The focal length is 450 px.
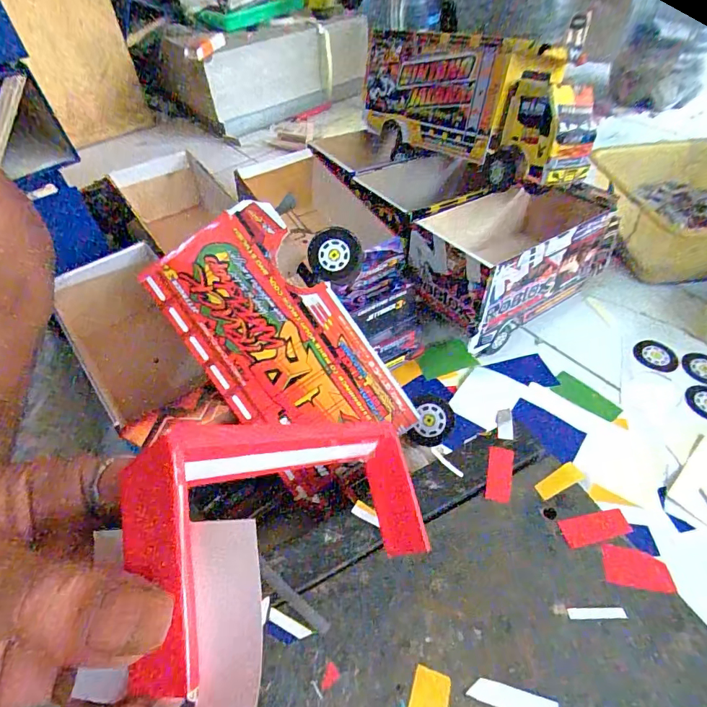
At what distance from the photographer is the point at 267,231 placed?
0.399 m

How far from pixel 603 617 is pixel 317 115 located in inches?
51.16

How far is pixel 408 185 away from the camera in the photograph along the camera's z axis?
698 millimetres

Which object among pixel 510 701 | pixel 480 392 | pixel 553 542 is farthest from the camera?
pixel 480 392

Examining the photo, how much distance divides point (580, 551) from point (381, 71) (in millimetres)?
680

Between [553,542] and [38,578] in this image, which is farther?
[553,542]

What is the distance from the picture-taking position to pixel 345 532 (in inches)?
11.53

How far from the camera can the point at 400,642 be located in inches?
9.91

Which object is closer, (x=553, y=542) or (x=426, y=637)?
(x=426, y=637)

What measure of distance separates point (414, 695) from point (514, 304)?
1.410ft

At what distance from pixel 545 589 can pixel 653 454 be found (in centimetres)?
35.1

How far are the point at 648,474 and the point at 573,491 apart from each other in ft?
0.925

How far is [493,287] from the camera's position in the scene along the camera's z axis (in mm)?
495

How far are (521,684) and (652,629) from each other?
0.265ft

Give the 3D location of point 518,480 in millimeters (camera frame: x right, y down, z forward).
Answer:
(114, 87, 309)

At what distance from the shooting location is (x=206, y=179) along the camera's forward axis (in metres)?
0.704

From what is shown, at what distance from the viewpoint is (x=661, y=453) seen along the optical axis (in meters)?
0.522

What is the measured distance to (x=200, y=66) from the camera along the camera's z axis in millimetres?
1170

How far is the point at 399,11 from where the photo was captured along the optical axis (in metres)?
1.207

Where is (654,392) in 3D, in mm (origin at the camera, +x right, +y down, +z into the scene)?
(388, 51, 578)

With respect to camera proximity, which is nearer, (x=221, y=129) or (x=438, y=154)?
(x=438, y=154)

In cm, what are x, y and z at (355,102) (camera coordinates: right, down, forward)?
(0.5, -69.0, 123.1)

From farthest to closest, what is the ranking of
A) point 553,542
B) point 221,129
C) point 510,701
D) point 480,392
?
point 221,129 → point 480,392 → point 553,542 → point 510,701
